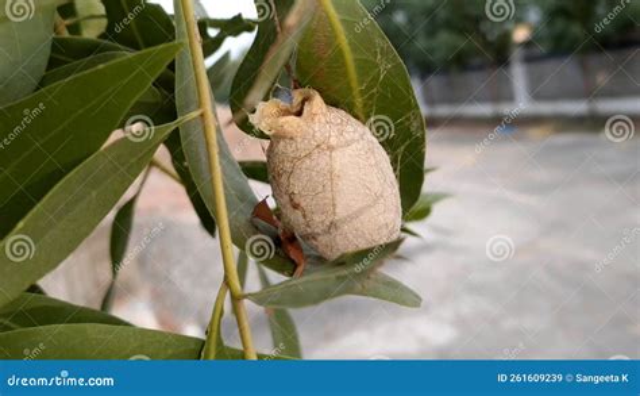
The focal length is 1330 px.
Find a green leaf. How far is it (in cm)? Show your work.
Pixel: (340, 283)
Edge pixels: (247, 296), (415, 292)
Size in the image = sqrt((415 - 247)^2 + (296 - 292)^2) = 168 px
Physical size ≈ 4.6 cm
Depth = focal length * physical size / size in the image = 1330 * 4.6 / 168 = 36.4 cm
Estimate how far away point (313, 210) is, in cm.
39.4
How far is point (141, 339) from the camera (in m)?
0.395
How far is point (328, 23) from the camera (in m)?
0.405
